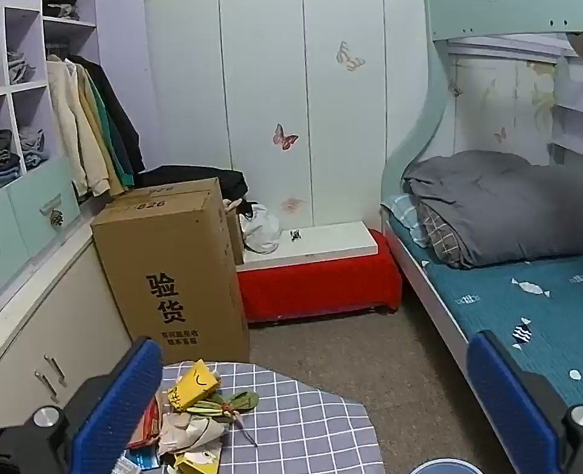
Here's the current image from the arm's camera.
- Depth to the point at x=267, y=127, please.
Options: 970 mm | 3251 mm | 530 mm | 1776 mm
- 1776 mm
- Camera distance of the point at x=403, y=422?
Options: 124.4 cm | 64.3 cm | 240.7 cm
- 124.4 cm
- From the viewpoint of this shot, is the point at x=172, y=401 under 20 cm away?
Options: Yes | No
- No
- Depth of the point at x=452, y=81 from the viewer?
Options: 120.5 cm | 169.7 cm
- 169.7 cm
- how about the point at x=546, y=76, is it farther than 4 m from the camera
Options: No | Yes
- No
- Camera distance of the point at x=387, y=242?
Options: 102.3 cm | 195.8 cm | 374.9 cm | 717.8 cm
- 195.8 cm
